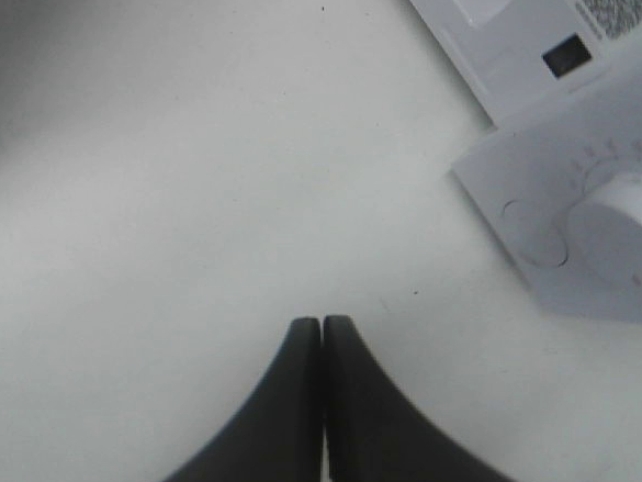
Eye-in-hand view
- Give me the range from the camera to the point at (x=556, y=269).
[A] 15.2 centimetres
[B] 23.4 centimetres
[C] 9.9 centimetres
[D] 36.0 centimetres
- B
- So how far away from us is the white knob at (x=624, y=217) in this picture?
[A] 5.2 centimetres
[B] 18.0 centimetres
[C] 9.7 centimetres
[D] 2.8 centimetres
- B
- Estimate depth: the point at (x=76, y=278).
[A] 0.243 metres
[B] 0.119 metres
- A
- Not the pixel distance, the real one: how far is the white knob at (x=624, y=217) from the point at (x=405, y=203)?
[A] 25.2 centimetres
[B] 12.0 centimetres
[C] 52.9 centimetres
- B
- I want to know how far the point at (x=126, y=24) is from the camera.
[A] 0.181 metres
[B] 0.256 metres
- B
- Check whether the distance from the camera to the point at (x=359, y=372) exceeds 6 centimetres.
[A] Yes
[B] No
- A
